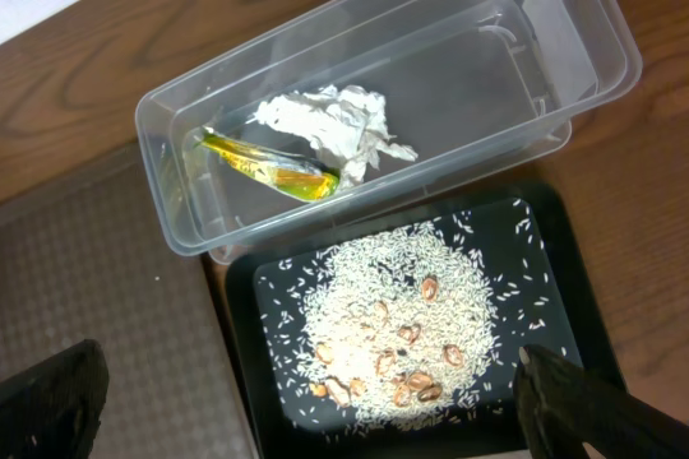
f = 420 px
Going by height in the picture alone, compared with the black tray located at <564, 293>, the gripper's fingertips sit lower.
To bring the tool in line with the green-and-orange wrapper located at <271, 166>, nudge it left.
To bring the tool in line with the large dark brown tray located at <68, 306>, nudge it left.
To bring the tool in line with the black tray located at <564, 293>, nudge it right.
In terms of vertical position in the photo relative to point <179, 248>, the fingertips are further down.
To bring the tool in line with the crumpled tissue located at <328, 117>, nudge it right.
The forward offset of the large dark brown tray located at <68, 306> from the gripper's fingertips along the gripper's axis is 29.1 centimetres.
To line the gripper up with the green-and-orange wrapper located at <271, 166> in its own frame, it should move 3.2 centimetres left and 3.1 centimetres down.
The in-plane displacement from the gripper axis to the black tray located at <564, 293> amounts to 20.1 centimetres right and 10.9 centimetres down.
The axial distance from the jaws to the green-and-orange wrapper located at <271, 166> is 28.4 centimetres.
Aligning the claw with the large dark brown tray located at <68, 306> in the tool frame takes 25.5 centimetres left and 18.8 centimetres down.
